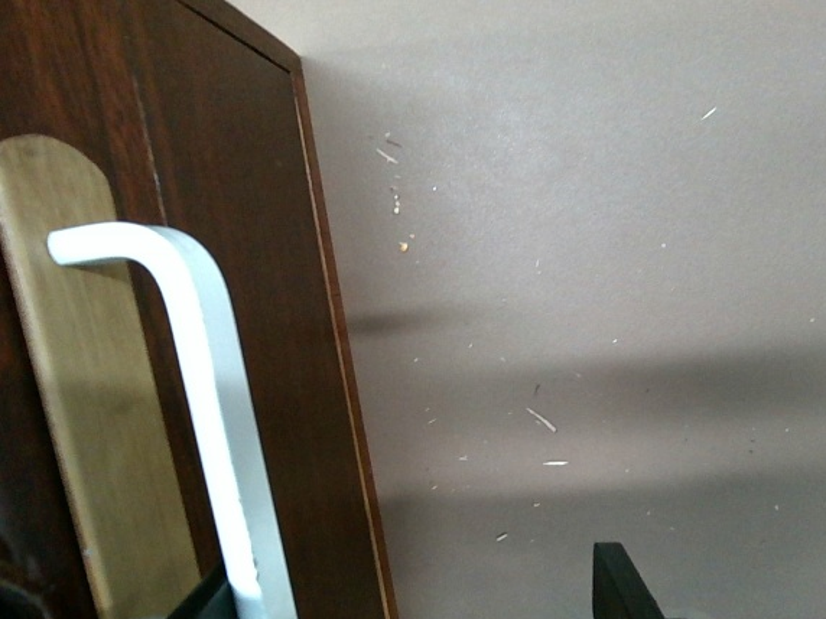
With respect to the fingers, the pale plate at pixel <74, 361> is located on the left.
Before approaching the handle at pixel <218, 433>, the arm must first move 45 millimeters to the left and 48 millimeters up.
The z-distance from the camera to the handle at pixel <218, 433> is 124 millimeters.
